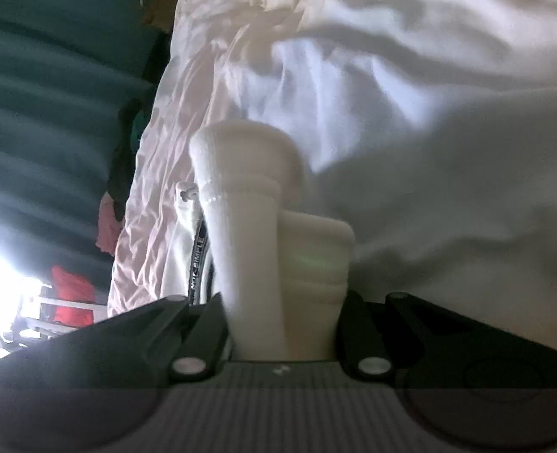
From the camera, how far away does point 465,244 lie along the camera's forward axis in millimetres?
103

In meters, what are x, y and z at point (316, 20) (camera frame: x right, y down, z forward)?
(0.028, -0.156, 0.203)

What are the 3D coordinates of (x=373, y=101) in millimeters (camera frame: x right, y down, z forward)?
(48, -62, 145)

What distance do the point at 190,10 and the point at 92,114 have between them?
45.97 inches

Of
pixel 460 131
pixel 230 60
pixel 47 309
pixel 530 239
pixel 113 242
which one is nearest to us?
pixel 530 239

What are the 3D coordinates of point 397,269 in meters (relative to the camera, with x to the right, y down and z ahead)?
(0.049, 0.019, 0.125)

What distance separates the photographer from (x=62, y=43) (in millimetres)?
1146

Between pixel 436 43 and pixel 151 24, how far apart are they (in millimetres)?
1546

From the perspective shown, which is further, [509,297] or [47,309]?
[47,309]

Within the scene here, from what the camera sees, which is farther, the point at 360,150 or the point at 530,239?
the point at 360,150

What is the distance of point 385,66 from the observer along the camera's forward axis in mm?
139

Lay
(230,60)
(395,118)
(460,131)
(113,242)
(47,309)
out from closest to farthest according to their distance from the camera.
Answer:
(460,131)
(395,118)
(230,60)
(47,309)
(113,242)

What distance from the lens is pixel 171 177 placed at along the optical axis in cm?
38.9

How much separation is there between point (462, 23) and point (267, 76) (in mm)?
169

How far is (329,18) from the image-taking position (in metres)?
0.19

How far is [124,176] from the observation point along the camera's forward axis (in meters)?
1.21

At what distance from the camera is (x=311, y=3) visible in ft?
0.70

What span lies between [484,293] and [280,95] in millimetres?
194

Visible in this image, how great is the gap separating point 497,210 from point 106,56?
1774 millimetres

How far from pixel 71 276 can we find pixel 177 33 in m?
1.07

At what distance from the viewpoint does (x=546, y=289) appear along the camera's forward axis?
7.5cm

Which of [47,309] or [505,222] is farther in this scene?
[47,309]

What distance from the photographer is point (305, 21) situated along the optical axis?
0.714 feet
